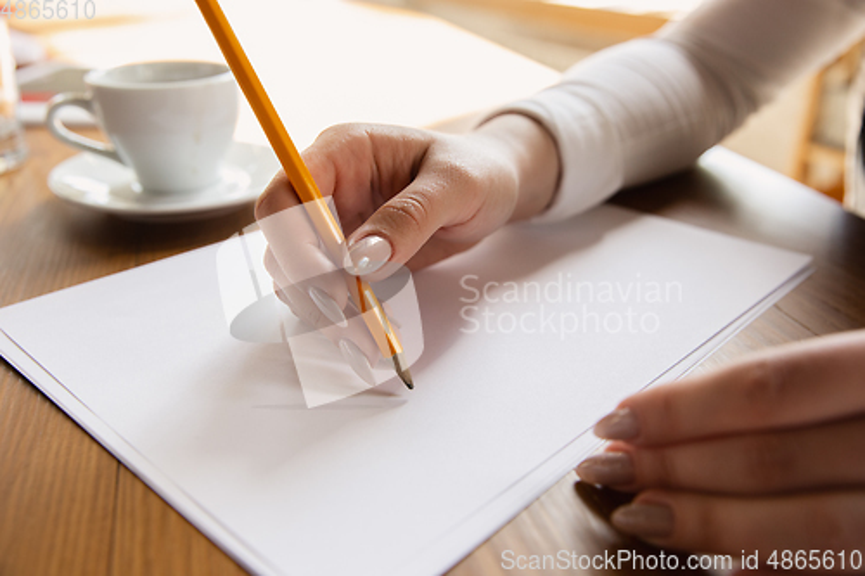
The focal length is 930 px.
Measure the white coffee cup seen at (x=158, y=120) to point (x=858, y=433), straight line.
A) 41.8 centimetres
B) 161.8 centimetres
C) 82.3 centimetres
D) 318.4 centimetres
A
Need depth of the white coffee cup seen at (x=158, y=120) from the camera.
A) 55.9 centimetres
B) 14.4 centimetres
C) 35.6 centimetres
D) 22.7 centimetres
A
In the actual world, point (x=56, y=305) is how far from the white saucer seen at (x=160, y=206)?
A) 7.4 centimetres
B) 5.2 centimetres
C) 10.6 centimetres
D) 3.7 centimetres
C
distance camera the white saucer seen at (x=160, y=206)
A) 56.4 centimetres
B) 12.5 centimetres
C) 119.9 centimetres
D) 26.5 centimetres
A
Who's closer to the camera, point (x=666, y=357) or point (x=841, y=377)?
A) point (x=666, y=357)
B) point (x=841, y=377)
B
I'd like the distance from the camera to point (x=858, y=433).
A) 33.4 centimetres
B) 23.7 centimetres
A
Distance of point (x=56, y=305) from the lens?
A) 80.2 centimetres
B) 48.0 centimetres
B
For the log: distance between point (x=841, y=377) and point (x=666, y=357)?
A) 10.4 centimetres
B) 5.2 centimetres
A
